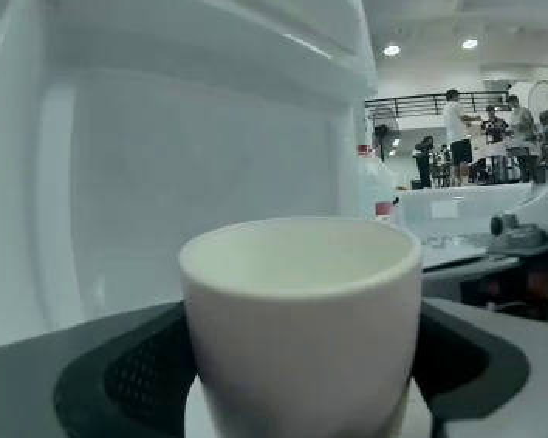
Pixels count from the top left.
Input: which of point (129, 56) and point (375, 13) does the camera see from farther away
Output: point (375, 13)
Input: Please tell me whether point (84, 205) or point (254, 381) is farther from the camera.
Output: point (84, 205)
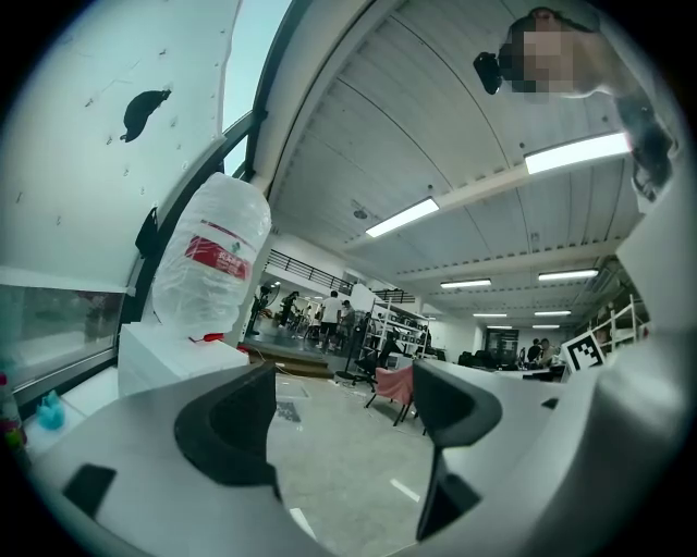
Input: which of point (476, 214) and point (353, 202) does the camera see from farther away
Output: point (353, 202)
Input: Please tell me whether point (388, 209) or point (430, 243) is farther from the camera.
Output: point (430, 243)
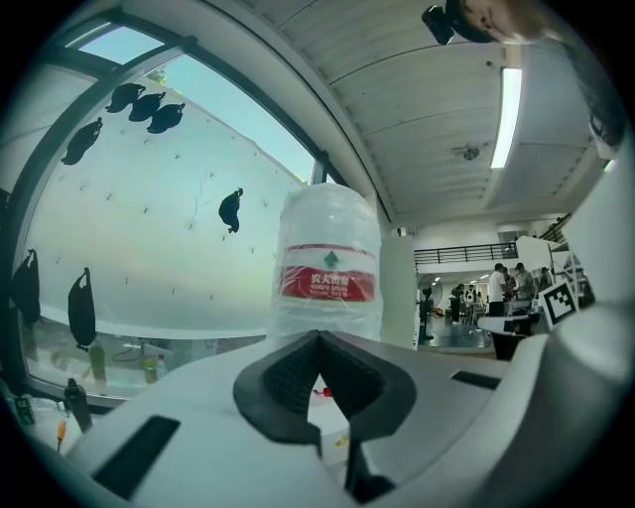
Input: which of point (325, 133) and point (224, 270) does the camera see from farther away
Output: point (325, 133)
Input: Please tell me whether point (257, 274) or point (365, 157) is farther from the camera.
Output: point (365, 157)
